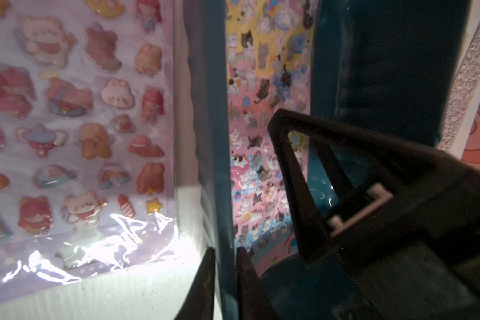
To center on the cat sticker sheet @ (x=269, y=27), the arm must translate right.
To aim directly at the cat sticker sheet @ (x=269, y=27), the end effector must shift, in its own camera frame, up.
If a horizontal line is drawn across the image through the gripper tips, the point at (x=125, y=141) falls above it.
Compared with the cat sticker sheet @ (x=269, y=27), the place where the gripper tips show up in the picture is lower.
